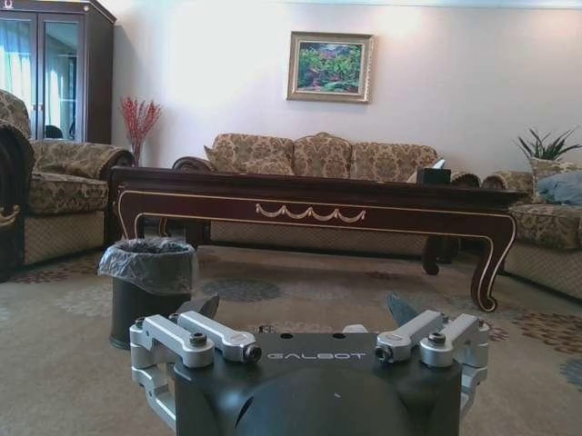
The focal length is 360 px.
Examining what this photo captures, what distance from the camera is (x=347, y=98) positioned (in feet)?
11.560

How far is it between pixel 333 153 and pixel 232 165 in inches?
37.68

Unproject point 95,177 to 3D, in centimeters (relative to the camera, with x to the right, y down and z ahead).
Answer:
(-114.2, -25.4, 210.4)

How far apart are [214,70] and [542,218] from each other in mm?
3111

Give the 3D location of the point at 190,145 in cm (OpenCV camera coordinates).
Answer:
(-100.1, -77.1, 368.2)

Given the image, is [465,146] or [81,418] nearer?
[81,418]

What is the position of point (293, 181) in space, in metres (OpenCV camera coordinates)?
(0.024, -0.160, 1.462)

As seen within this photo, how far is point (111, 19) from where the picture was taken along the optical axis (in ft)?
11.639

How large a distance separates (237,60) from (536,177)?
9.219ft

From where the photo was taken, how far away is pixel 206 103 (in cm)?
363.4

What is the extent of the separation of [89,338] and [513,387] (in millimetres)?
1143

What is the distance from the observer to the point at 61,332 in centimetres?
103.7

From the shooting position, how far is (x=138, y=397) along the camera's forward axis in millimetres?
742

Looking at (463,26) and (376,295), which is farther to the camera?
(463,26)

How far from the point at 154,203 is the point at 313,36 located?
107.45 inches

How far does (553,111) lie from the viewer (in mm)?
3388

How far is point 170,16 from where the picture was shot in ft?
11.777

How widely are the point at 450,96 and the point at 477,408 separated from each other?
3.351 m

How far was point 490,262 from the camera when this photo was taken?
148.7cm

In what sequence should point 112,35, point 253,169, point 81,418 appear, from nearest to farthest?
point 81,418 → point 253,169 → point 112,35

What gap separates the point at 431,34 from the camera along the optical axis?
3.420 metres

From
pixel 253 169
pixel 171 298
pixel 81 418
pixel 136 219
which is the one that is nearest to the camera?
pixel 81 418

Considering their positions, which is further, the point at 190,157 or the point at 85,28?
the point at 85,28
